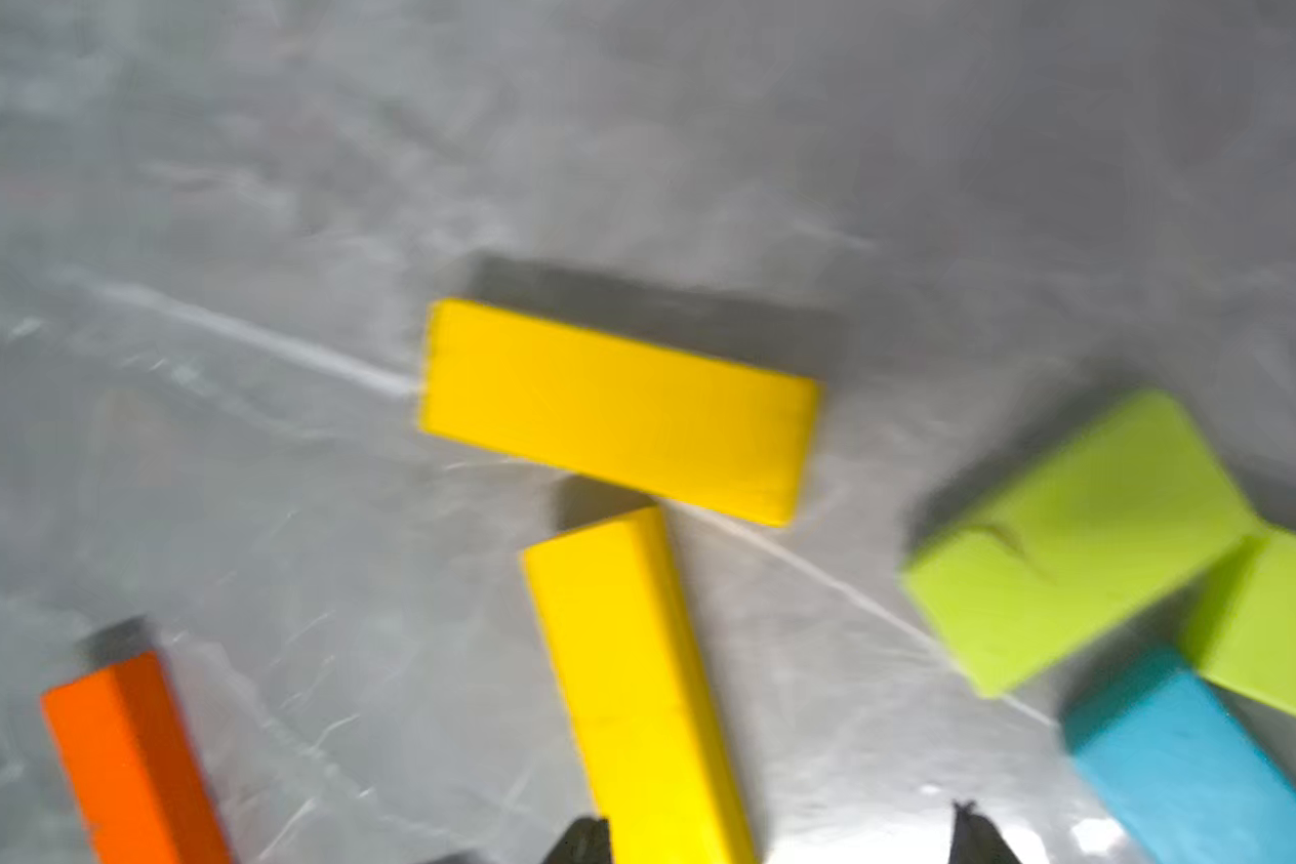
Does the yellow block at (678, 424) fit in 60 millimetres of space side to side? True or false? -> true
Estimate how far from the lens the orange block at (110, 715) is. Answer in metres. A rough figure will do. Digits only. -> 0.20
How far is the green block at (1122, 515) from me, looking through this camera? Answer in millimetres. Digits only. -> 134
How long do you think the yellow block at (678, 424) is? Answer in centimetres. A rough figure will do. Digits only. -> 9
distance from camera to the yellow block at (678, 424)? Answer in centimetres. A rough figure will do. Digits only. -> 15
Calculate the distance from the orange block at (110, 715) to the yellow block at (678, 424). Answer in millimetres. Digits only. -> 190
